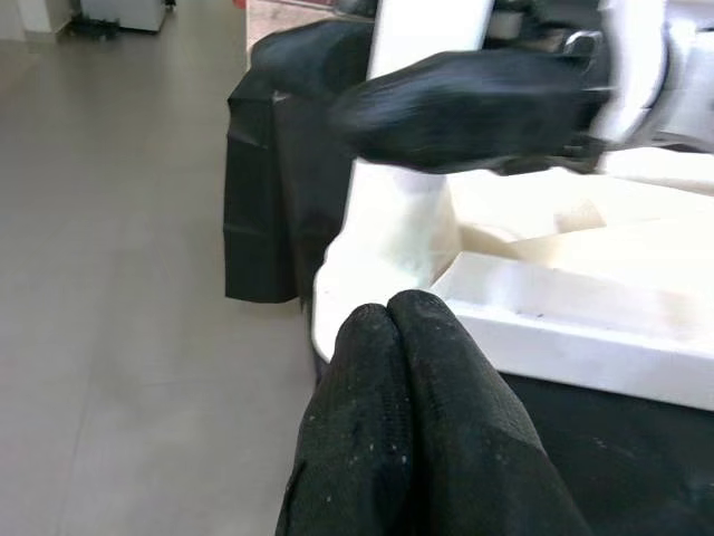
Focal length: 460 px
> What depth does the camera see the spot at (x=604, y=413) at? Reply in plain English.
About 22 cm.
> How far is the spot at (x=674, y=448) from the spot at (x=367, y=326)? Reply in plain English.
~21 cm
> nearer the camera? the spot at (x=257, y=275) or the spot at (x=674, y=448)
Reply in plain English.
The spot at (x=674, y=448) is closer to the camera.
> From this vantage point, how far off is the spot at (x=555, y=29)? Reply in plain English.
It's about 13 cm away.
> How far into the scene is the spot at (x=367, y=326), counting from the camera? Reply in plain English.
Approximately 8 cm.
